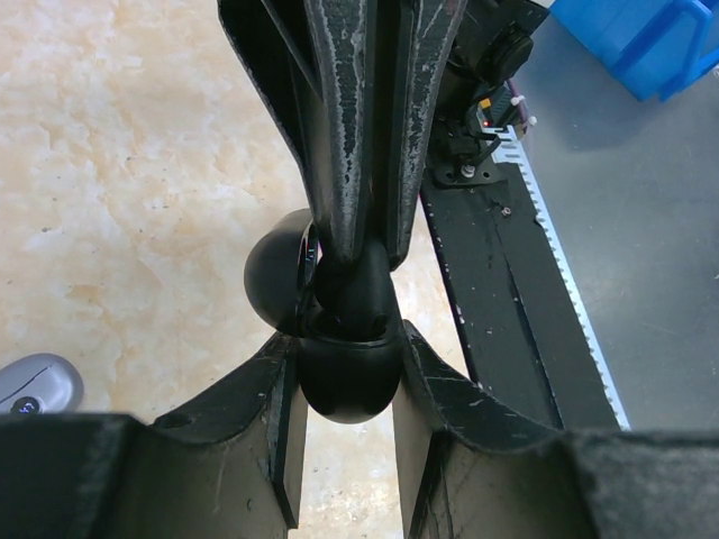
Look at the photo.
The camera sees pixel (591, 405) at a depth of 402 mm.
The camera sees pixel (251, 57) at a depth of 119 mm.
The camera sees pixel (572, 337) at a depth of 426 mm.
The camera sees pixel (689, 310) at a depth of 482 mm.
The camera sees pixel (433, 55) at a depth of 88 mm.
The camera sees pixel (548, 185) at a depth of 501 mm.
